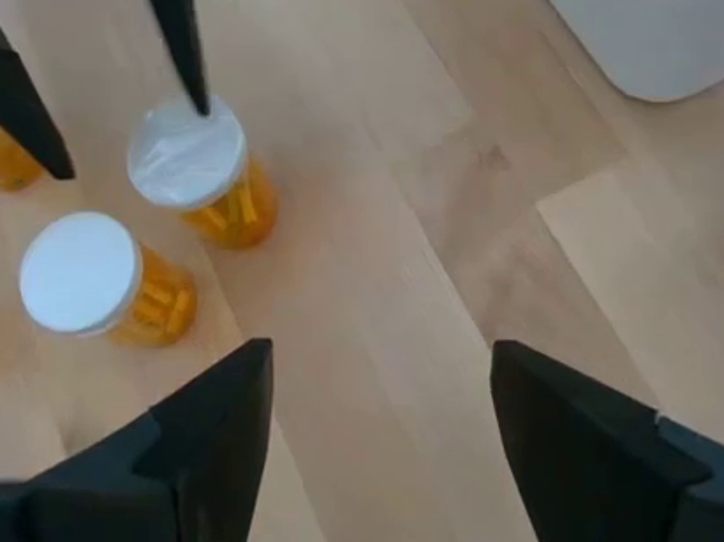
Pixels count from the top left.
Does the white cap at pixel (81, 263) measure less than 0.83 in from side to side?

No

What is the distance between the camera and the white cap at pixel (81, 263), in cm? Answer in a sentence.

The white cap at pixel (81, 263) is at a depth of 21.1 cm.

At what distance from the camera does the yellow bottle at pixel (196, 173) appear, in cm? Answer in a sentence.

The estimated depth of the yellow bottle at pixel (196, 173) from the camera is 20.8 cm.

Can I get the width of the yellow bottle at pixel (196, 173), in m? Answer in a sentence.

The yellow bottle at pixel (196, 173) measures 0.038 m across.

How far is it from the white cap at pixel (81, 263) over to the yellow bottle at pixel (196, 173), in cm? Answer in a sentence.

Measured in 3D, the distance from the white cap at pixel (81, 263) to the yellow bottle at pixel (196, 173) is 5.4 cm.

